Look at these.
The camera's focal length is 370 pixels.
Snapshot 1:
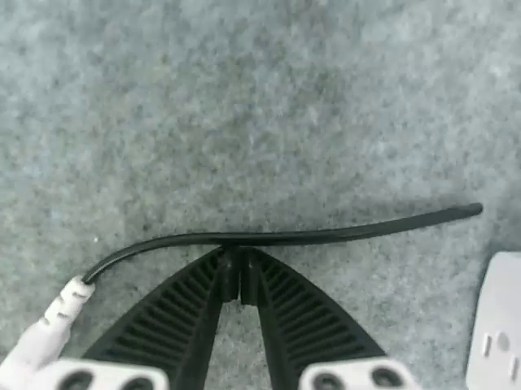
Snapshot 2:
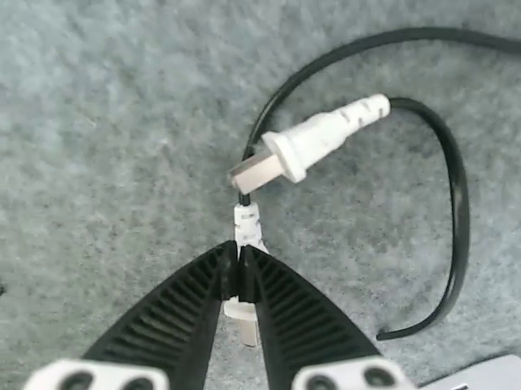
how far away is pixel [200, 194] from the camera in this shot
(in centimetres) 13.2cm
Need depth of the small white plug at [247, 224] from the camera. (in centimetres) 13.4cm
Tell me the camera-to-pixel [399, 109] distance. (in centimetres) 12.2cm
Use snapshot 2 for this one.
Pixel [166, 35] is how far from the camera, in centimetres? 11.1cm
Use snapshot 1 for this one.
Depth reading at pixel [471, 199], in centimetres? 11.9cm
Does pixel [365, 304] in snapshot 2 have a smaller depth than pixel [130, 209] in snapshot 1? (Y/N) N
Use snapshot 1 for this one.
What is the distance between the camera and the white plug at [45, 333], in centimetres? 11.0cm
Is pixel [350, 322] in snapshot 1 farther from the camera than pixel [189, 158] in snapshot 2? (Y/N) N
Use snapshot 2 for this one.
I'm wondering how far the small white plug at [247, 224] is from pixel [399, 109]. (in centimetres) 6.6cm
